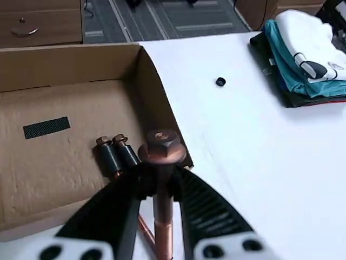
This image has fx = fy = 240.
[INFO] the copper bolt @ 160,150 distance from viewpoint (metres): 0.11
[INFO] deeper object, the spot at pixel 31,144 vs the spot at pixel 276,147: spot at pixel 276,147
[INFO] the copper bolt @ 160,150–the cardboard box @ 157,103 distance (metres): 0.22
